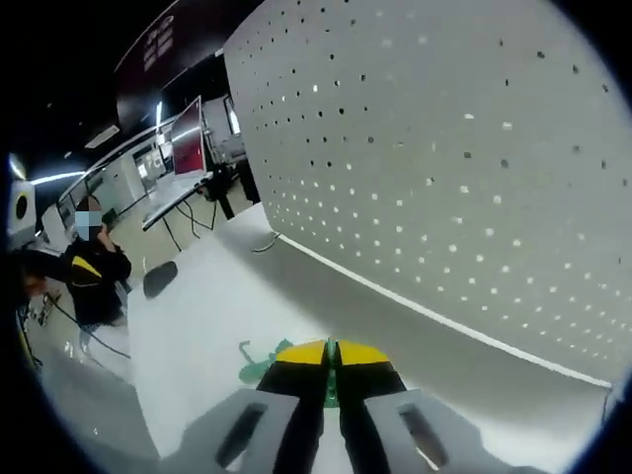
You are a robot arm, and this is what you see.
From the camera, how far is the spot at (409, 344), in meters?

0.192 m

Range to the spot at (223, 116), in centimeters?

413.2 cm

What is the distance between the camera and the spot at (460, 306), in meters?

0.172 m

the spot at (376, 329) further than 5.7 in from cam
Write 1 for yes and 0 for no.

1

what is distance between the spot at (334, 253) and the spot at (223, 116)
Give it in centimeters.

573.2 cm

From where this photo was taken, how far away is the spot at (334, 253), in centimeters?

28.4 cm

